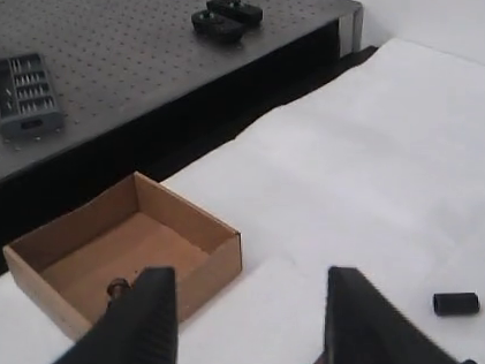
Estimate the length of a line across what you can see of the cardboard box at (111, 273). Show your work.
Real size ≈ 16.2 cm
Opposite edges: (45, 310), (212, 217)
Apparent size = √((212 - 45)² + (310 - 217)²) = 191 px
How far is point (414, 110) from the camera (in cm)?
75.3
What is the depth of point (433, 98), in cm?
77.5
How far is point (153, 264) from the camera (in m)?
0.541
